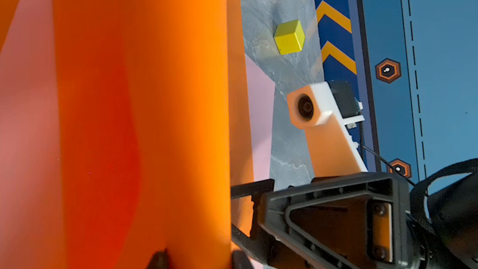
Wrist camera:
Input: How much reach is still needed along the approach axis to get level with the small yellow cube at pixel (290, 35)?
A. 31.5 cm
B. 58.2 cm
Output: A.
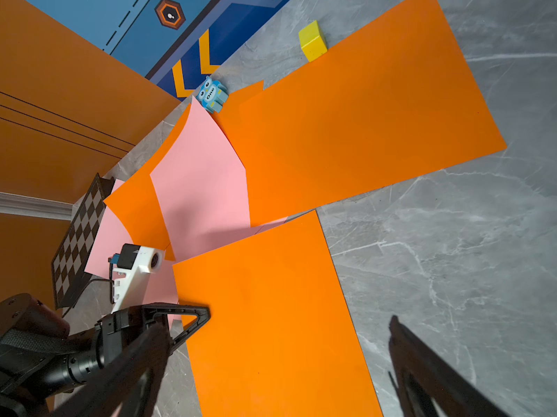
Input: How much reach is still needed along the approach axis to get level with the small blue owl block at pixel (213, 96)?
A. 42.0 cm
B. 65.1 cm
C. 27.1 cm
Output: A.
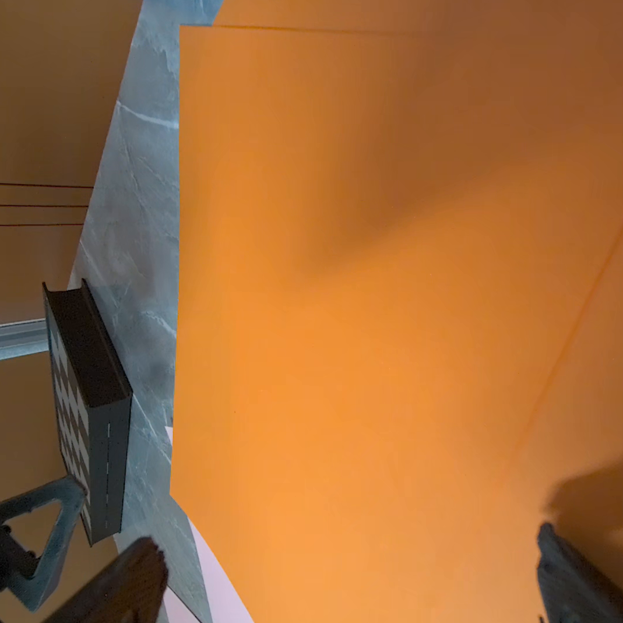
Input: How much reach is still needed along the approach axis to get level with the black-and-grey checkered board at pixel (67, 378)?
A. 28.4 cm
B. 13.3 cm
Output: A.
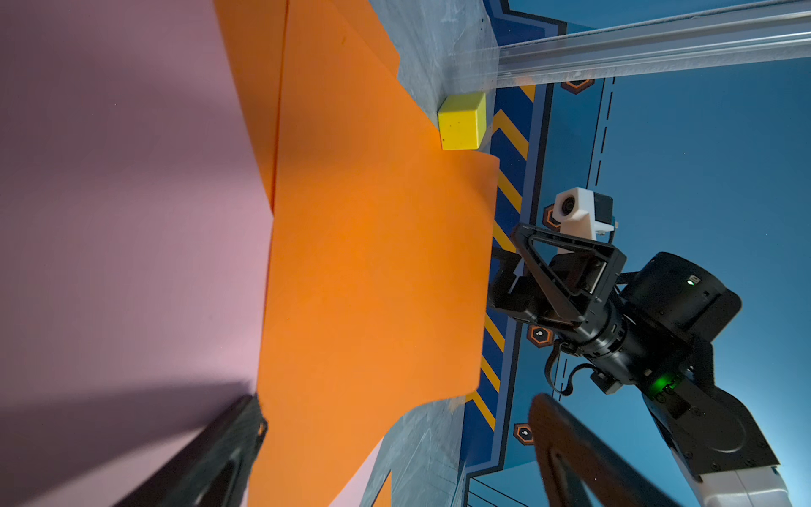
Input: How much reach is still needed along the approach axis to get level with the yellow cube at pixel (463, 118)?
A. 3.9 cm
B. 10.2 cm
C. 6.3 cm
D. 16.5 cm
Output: D.
